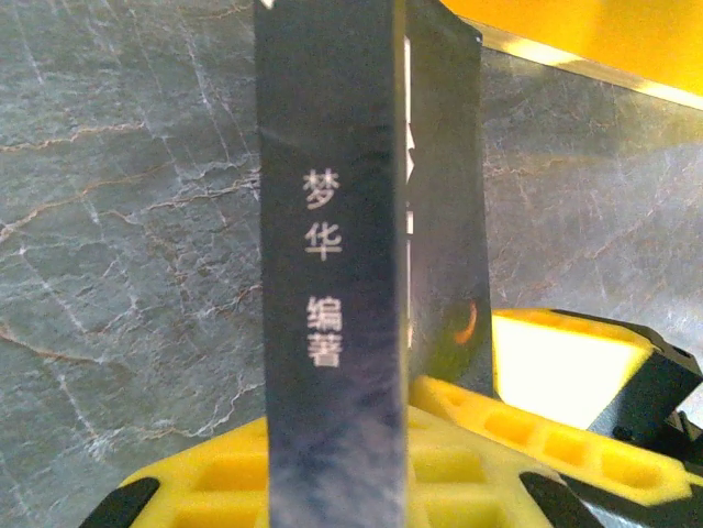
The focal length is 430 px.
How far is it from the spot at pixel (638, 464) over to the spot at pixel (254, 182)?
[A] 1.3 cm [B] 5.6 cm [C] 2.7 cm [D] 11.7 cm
D
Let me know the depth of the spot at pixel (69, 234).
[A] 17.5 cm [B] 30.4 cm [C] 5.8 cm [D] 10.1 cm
D
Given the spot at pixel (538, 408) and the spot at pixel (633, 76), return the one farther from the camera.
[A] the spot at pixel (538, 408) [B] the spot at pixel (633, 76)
B
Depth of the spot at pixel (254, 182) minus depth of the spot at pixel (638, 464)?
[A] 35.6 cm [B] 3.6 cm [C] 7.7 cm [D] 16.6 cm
B
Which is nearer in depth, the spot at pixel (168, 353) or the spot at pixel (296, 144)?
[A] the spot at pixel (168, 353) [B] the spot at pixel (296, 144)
B
